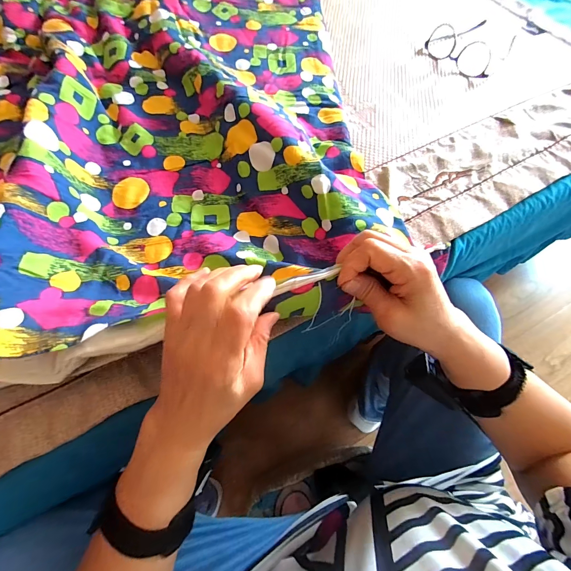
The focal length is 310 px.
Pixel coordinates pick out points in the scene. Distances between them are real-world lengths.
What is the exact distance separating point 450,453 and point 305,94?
556mm

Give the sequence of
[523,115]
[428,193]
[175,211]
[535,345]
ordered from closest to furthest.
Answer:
[175,211] → [428,193] → [523,115] → [535,345]

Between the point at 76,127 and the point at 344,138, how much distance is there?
0.357 meters

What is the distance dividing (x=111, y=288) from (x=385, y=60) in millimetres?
612

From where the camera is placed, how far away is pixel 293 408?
0.837 metres

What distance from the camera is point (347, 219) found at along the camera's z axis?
33.0 centimetres

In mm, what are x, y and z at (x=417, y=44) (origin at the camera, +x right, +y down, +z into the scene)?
(252, -461, 592)

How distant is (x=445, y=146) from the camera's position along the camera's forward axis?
461 millimetres

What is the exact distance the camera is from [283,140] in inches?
14.12

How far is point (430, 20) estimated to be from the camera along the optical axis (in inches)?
24.54

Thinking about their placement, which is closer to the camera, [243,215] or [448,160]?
[243,215]

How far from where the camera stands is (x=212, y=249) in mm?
322

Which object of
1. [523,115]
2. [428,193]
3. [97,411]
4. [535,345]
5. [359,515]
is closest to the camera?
[97,411]

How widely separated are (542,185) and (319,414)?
682 millimetres

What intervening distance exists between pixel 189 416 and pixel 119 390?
0.101 metres

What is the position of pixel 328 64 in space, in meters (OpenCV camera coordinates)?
(0.072, -0.374, 0.522)

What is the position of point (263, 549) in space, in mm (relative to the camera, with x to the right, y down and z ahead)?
(-26, 317, 371)

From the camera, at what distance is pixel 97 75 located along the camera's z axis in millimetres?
490

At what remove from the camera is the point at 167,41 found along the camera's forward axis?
481 mm

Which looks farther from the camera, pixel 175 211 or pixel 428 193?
pixel 428 193

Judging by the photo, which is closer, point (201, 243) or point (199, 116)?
point (201, 243)

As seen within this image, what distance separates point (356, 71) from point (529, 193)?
1.160ft

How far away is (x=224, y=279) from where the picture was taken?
204mm
